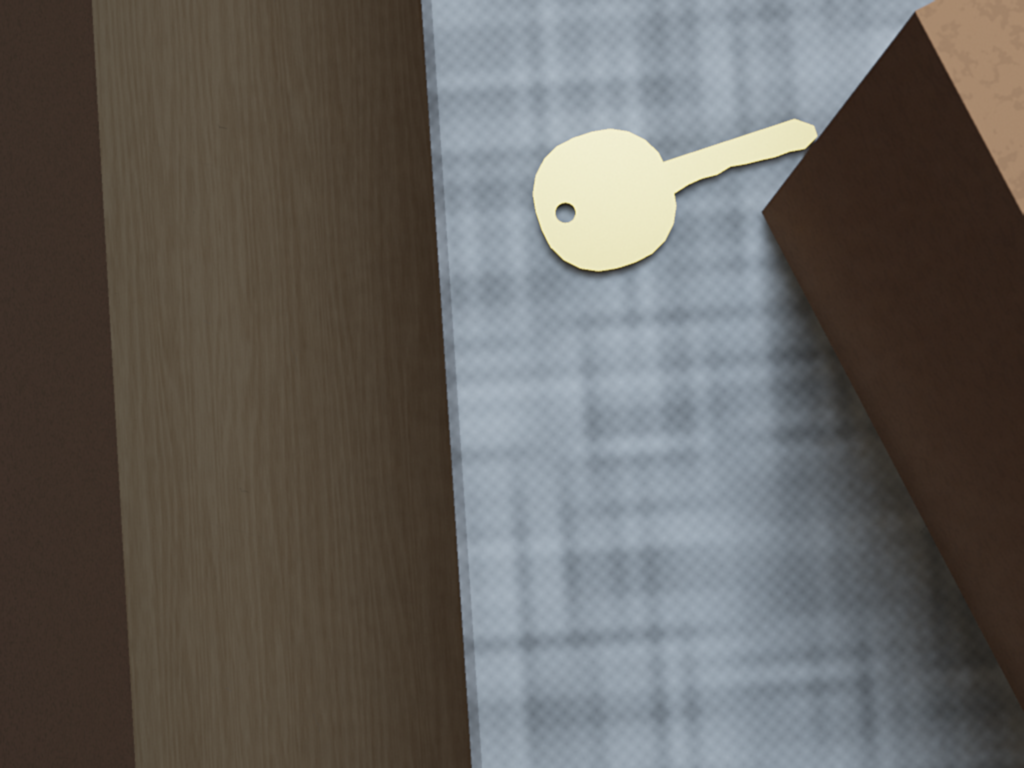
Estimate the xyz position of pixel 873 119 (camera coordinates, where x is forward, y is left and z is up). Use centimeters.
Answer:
(30.2, -4.9, 3.6)

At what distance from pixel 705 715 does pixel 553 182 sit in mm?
104

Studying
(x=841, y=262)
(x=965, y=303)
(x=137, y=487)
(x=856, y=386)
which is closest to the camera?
(x=965, y=303)

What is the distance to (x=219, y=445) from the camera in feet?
3.822

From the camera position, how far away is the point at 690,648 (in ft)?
1.382

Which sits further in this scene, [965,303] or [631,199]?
[631,199]

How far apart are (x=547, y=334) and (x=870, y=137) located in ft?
0.414

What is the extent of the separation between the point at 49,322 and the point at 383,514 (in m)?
0.225

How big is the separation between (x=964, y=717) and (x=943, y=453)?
72 millimetres

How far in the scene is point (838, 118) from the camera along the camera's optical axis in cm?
32.2

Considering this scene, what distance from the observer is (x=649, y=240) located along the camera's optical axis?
42.2cm

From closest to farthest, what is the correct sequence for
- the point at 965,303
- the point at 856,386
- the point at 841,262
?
1. the point at 965,303
2. the point at 841,262
3. the point at 856,386

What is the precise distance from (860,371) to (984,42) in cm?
15.7

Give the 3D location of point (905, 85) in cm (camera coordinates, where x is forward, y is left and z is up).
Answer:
(27.7, -4.9, 3.7)

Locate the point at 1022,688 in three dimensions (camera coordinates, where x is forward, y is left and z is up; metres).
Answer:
(0.409, -0.093, -0.055)

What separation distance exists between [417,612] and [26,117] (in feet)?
1.088

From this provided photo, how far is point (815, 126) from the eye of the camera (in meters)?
0.427

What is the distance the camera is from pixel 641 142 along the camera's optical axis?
423 mm

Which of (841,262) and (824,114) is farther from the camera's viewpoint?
(824,114)

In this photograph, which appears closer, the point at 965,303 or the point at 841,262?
the point at 965,303

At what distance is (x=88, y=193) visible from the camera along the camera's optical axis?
1133mm

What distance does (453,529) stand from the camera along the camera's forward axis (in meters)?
1.162

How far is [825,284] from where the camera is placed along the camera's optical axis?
15.68 inches
